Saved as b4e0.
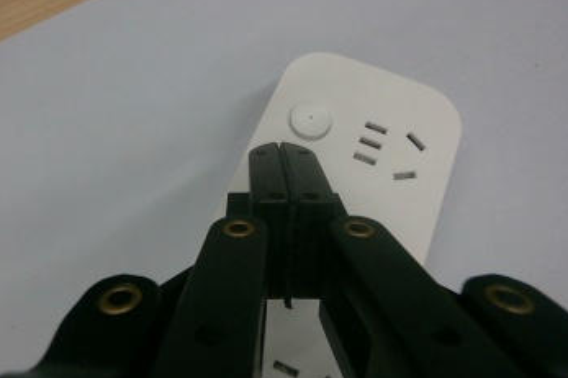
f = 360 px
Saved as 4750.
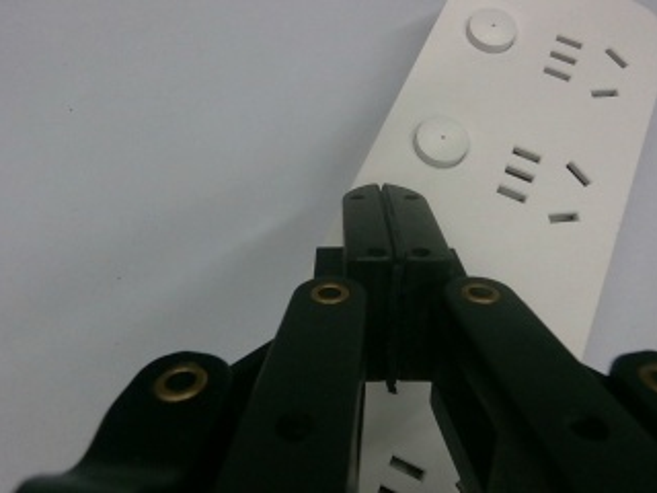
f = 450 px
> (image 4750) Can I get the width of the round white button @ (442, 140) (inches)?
0.6 inches.
